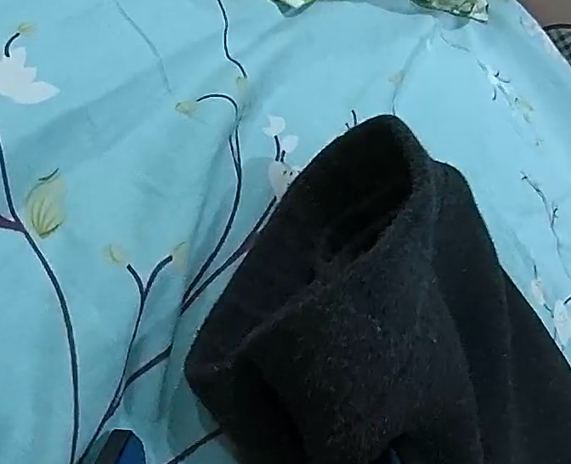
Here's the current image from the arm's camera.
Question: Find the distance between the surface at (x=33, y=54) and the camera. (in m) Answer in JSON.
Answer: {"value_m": 0.157}

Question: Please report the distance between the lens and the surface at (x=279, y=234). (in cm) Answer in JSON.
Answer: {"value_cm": 15.7}

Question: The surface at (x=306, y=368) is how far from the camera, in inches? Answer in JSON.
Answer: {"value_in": 4.4}

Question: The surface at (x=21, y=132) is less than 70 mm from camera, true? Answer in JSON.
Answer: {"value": false}

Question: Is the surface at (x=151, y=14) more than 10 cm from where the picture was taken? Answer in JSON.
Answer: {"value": true}

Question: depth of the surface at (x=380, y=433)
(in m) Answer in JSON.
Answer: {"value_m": 0.108}

